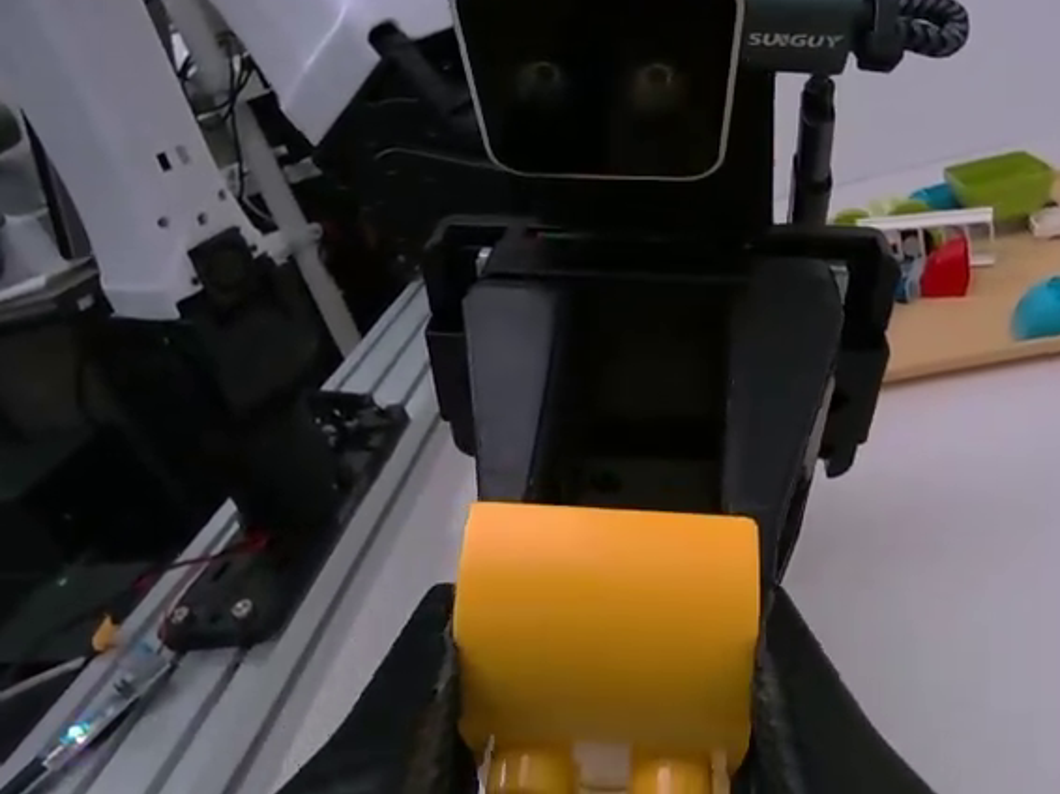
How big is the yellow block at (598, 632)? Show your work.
Real size: about 3.1 cm
Opposite edges: (453, 621), (756, 644)
Size in the image = sqrt((756 - 453)^2 + (644 - 621)^2) = 304 px
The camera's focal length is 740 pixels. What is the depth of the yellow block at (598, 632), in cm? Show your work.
Distance from the camera = focal length * real size / size in the image = 740 * 3.1 / 304 = 7.5 cm
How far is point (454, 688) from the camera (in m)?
0.068
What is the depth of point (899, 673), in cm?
29.2
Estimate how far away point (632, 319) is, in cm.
14.6
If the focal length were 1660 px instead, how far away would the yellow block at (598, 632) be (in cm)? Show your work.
Distance from the camera = focal length * real size / size in the image = 1660 * 3.1 / 304 = 16.9 cm
